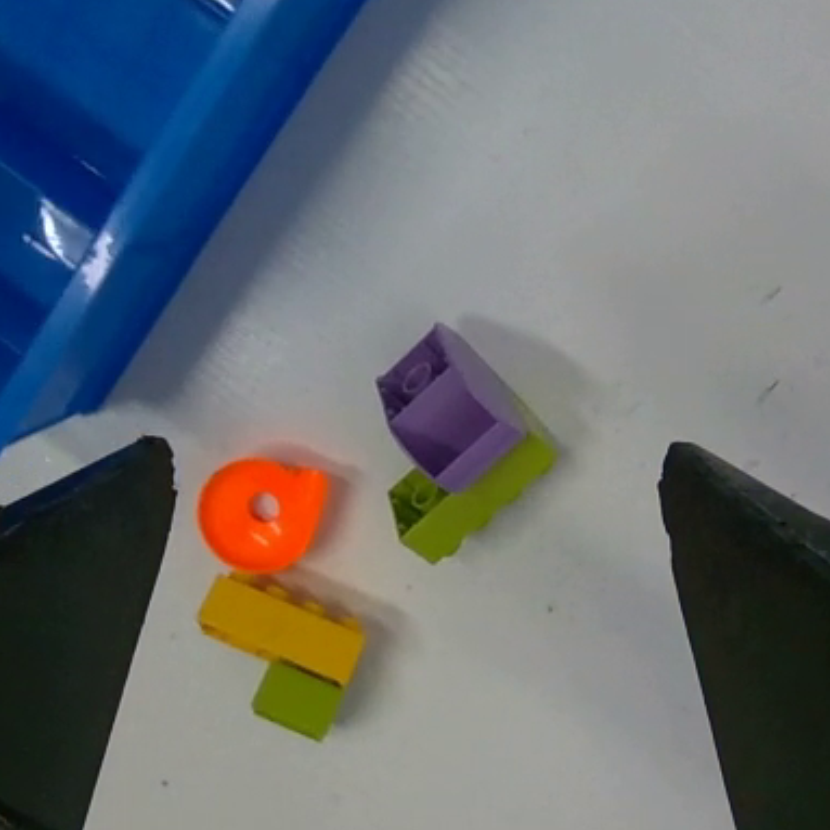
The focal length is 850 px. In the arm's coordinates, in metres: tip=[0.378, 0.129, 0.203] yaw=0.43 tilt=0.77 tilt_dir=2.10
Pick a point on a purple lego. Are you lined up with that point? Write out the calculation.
Purple lego: at (454, 412)
Where the gripper would land if it went straight down: (481, 350)
Gap right in the image ≈ -0.006 m
Gap up in the image ≈ -0.016 m
Image right, in the arm's axes = (cos(yaw), sin(yaw)) = (cos(0.43), sin(0.43)) = (0.909, 0.417)
Image up, in the arm's axes = (-sin(yaw), cos(yaw)) = (-0.417, 0.909)
Move = gap right · image right + gap up · image up = -0.006 · (0.909, 0.417) + (-0.016) · (-0.417, 0.909) = (0.001, -0.017) m
New position = tip + move = (0.378, 0.129) + (0.001, -0.017) = (0.379, 0.112) m
Length of the move = √(0.001² + (-0.017)²) = 0.017 m
Lined up (within 0.02 m)? 0.017 < 0.02, so yes
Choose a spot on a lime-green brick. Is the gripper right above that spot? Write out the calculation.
Lime-green brick: at (293, 698)
Where the gripper would land if it went straight down: (481, 350)
Gap right in the image ≈ -0.072 m
Gap up in the image ≈ -0.136 m
Image right, in the arm's axes = (cos(yaw), sin(yaw)) = (cos(0.43), sin(0.43)) = (0.909, 0.417)
Image up, in the arm's axes = (-sin(yaw), cos(yaw)) = (-0.417, 0.909)
Move = gap right · image right + gap up · image up = -0.072 · (0.909, 0.417) + (-0.136) · (-0.417, 0.909) = (-0.009, -0.154) m
New position = tip + move = (0.378, 0.129) + (-0.009, -0.154) = (0.369, -0.025) m
Length of the move = √((-0.009)² + (-0.154)²) = 0.154 m
Lined up (within 0.02 m)? 0.154 ≥ 0.02, so no
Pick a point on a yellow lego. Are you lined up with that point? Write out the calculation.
Yellow lego: at (269, 623)
Where the gripper would land if it went straight down: (481, 350)
Gap right in the image ≈ -0.081 m
Gap up in the image ≈ -0.106 m
Image right, in the arm's axes = (cos(yaw), sin(yaw)) = (cos(0.43), sin(0.43)) = (0.909, 0.417)
Image up, in the arm's axes = (-sin(yaw), cos(yaw)) = (-0.417, 0.909)
Move = gap right · image right + gap up · image up = -0.081 · (0.909, 0.417) + (-0.106) · (-0.417, 0.909) = (-0.029, -0.130) m
New position = tip + move = (0.378, 0.129) + (-0.029, -0.130) = (0.349, -0.001) m
Length of the move = √((-0.029)² + (-0.130)²) = 0.133 m
Lined up (within 0.02 m)? 0.133 ≥ 0.02, so no
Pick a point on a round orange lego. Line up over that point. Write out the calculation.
Round orange lego: at (261, 508)
Where the gripper would land if it went straight down: (481, 350)
Gap right in the image ≈ -0.093 m
Gap up in the image ≈ -0.068 m
Image right, in the arm's axes = (cos(yaw), sin(yaw)) = (cos(0.43), sin(0.43)) = (0.909, 0.417)
Image up, in the arm's axes = (-sin(yaw), cos(yaw)) = (-0.417, 0.909)
Move = gap right · image right + gap up · image up = -0.093 · (0.909, 0.417) + (-0.068) · (-0.417, 0.909) = (-0.056, -0.101) m
New position = tip + move = (0.378, 0.129) + (-0.056, -0.101) = (0.322, 0.028) m
Length of the move = √((-0.056)² + (-0.101)²) = 0.115 m
Already lined up (within 0.02 m)? 0.115 ≥ 0.02, so no
